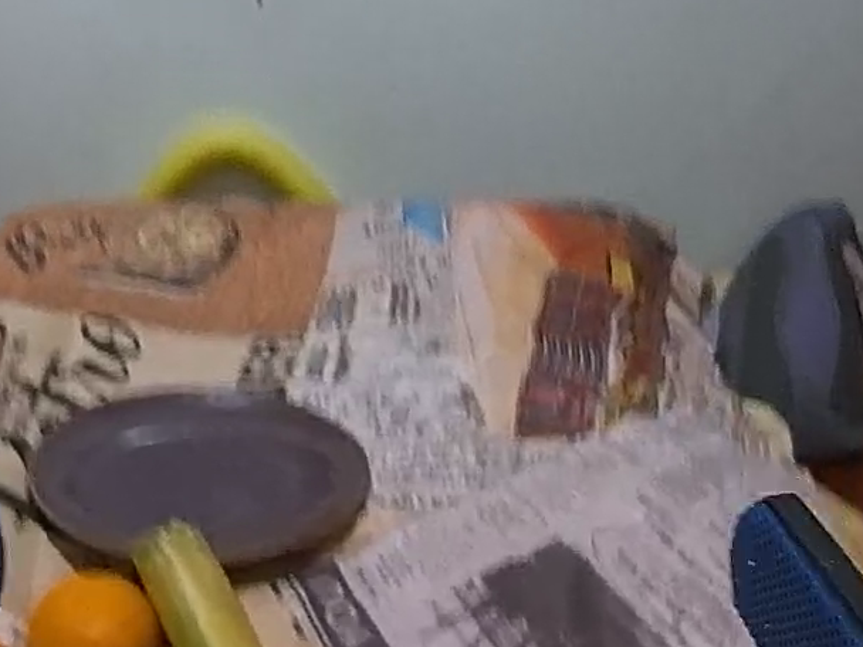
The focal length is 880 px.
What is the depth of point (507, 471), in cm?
49.3
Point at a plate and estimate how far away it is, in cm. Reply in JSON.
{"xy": [264, 477], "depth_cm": 50.0}
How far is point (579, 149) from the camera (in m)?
1.550
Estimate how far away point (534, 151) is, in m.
1.552
